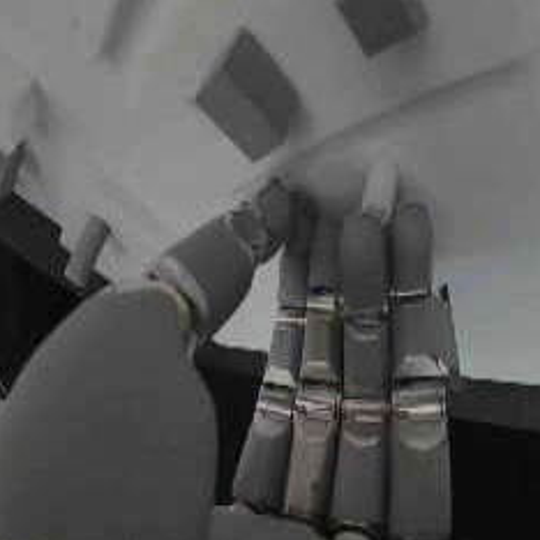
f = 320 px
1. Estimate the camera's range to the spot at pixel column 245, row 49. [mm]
About 69 millimetres.
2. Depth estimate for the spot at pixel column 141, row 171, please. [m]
About 0.14 metres.
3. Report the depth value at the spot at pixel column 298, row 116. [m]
About 0.09 metres.
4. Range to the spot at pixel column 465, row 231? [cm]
About 10 centimetres.
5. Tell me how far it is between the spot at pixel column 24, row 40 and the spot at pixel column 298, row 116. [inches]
About 5 inches.
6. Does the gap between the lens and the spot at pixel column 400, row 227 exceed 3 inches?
Yes.
